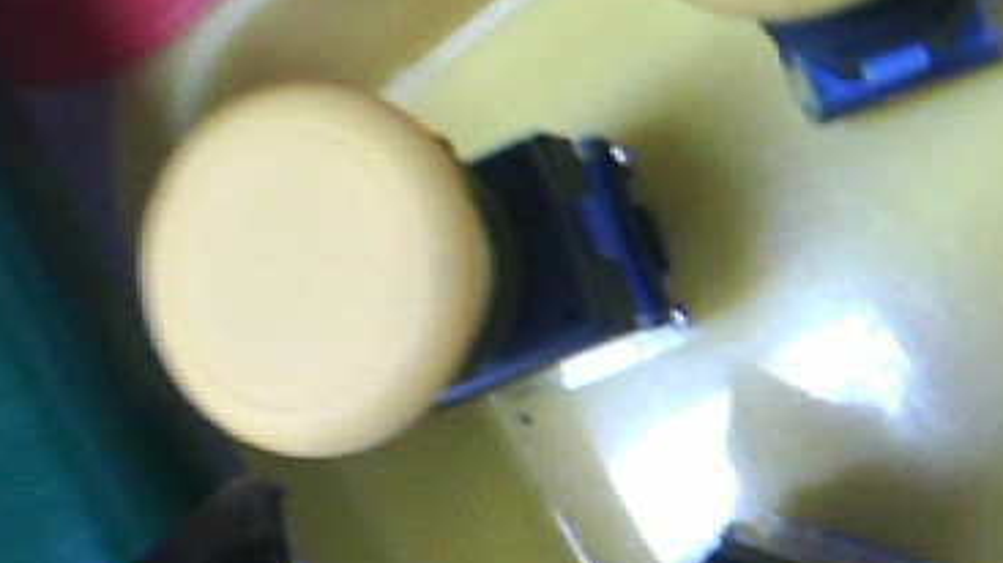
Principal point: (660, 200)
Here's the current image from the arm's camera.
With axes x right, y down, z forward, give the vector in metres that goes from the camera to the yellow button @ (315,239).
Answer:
(-0.035, 0.004, 0.138)
